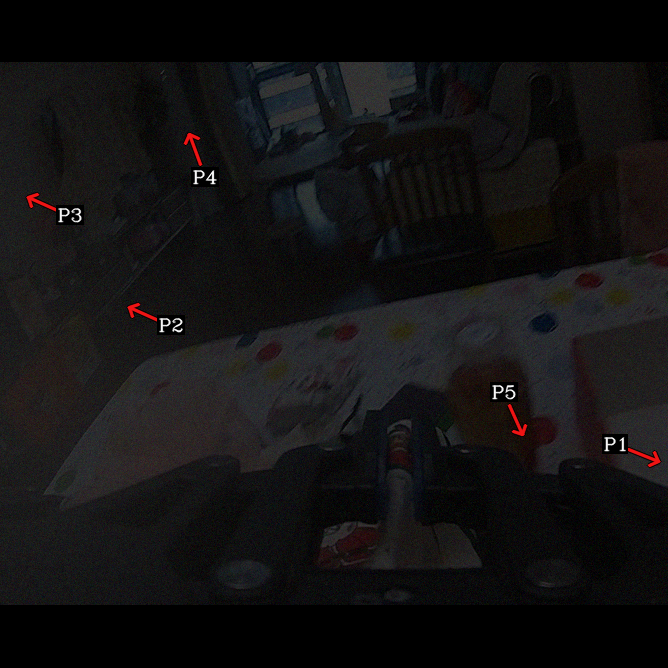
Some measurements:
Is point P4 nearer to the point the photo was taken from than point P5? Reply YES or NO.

NO

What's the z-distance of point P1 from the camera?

1.3 ft

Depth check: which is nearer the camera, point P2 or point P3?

point P3

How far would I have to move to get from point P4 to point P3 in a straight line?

6.6 ft

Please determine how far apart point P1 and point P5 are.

0.5 ft

